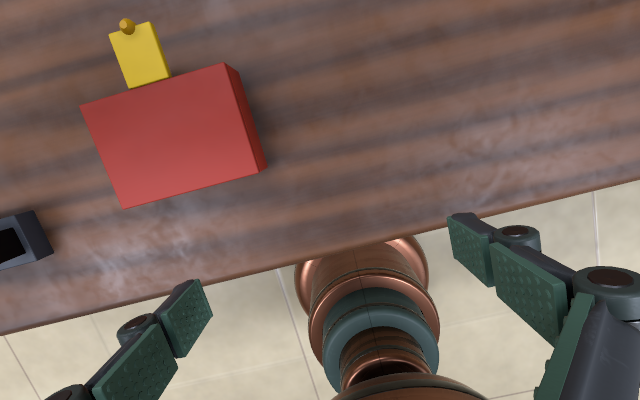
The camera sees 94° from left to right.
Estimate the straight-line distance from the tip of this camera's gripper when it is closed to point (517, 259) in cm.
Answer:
9.2

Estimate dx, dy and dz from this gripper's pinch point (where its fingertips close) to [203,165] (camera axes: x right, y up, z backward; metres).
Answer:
(-0.142, 0.079, -0.195)

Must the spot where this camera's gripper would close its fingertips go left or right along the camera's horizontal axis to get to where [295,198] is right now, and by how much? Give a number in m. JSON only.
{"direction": "left", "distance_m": 0.037}

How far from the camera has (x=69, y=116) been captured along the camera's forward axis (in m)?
0.41

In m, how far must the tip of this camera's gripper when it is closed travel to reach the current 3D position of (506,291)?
0.09

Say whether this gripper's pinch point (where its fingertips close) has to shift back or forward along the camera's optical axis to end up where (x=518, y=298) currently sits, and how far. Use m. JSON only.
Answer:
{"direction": "back", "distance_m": 0.059}

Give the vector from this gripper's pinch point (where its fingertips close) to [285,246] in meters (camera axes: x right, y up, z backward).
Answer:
(-0.054, -0.032, -0.280)

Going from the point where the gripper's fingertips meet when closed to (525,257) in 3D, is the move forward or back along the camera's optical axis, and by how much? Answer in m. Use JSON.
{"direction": "back", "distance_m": 0.063}

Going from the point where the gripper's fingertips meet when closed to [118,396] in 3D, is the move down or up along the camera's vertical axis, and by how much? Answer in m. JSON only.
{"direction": "down", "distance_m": 0.029}

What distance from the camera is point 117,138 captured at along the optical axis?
0.36 meters

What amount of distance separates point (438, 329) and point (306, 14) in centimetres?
84.0

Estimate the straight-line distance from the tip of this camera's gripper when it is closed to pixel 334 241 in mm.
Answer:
279

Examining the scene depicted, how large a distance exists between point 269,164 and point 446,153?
0.24m

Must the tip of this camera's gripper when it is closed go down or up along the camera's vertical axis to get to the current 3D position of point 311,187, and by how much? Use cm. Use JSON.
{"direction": "up", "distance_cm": 5.5}

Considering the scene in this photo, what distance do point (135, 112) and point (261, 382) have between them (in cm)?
148.6

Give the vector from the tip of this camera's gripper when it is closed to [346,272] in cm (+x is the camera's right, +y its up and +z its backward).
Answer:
(7.3, -16.9, -69.1)

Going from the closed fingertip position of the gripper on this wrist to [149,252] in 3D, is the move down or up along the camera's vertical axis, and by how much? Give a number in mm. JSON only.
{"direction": "down", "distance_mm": 41}

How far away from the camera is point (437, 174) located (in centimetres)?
41.9

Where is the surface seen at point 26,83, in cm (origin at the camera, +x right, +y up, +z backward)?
(-39.1, 15.5, -40.0)

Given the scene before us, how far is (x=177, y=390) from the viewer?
1476 mm
